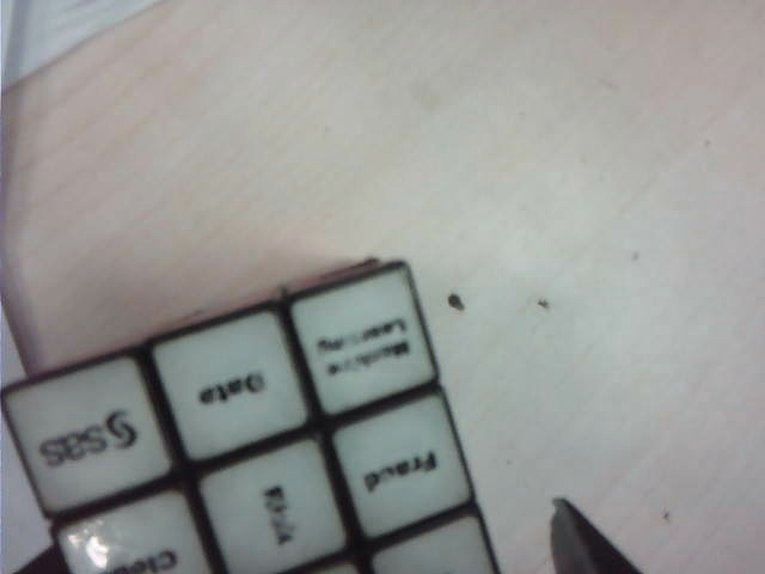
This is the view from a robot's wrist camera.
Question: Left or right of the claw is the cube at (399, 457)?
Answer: Right.

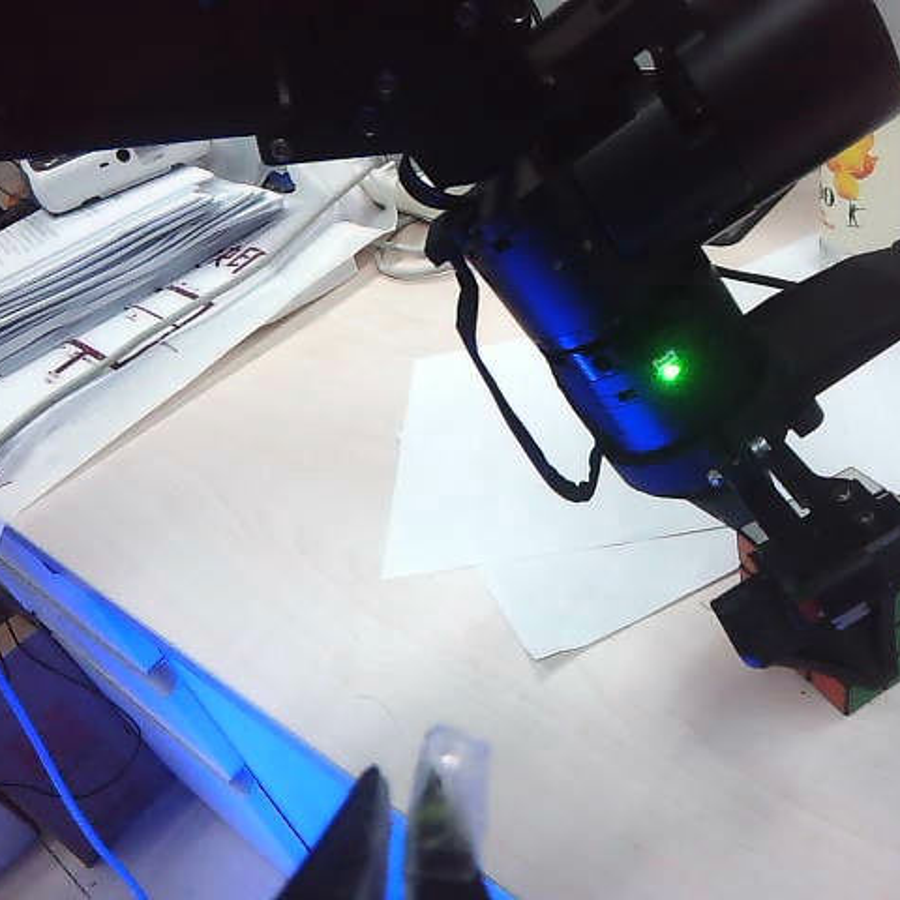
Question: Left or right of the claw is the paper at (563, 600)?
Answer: Right.

